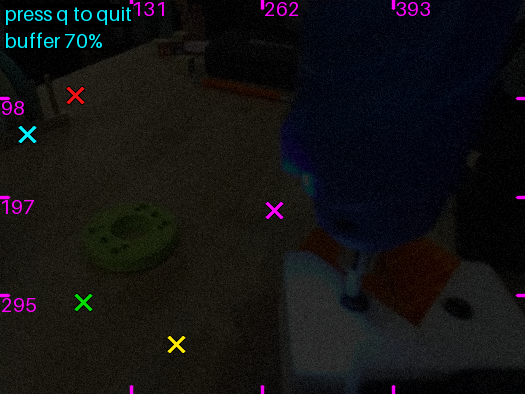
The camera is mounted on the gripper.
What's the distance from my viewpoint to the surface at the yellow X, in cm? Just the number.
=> 31.6
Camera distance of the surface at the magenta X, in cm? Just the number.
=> 46.6
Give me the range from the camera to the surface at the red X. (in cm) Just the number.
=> 69.2
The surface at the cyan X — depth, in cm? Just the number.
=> 55.5
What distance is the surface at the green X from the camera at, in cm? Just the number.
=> 34.2
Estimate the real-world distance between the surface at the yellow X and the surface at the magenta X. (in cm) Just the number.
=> 19.9
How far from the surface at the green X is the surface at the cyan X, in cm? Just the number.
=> 32.5
